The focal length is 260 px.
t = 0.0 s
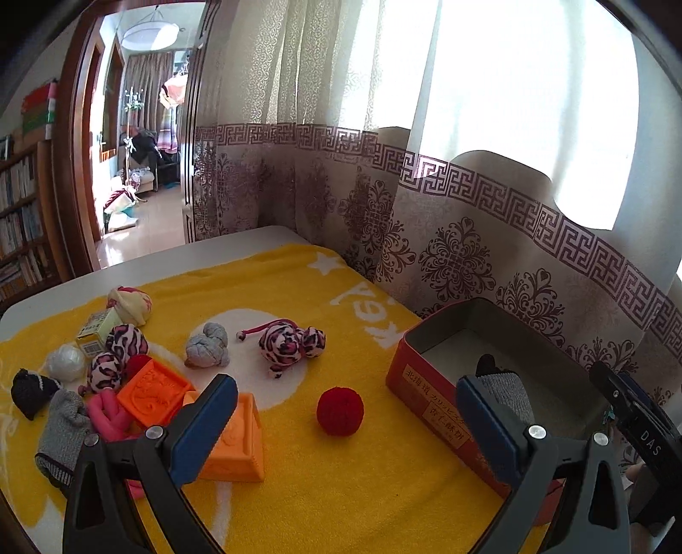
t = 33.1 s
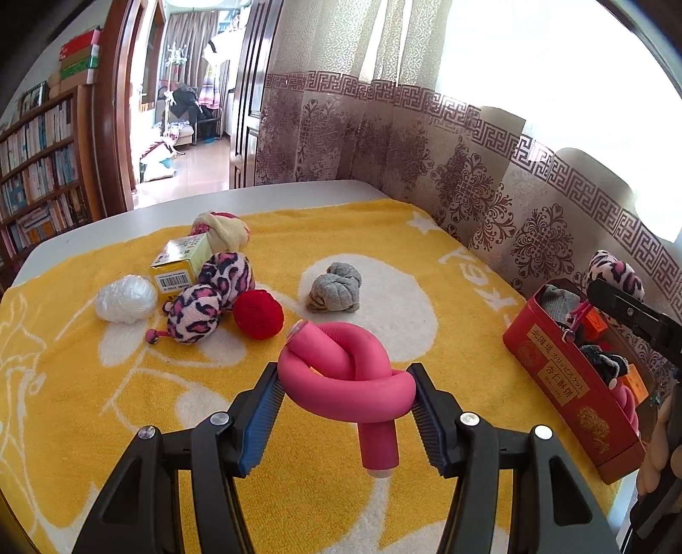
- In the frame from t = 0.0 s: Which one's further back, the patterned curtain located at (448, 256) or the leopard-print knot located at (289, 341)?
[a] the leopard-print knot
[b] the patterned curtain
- b
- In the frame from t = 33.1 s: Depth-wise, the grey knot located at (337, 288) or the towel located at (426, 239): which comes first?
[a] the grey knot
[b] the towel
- a
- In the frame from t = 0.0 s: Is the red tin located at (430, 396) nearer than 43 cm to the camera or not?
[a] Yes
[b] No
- a
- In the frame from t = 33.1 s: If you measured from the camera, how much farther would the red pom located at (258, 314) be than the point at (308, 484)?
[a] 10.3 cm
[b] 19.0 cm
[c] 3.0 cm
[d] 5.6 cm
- d
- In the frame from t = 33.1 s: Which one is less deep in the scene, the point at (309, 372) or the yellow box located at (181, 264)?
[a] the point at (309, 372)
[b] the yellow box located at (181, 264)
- a
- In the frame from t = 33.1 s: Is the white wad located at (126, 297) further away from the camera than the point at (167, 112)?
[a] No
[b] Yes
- a
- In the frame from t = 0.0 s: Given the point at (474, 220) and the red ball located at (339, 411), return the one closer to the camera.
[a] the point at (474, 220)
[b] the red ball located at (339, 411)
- b
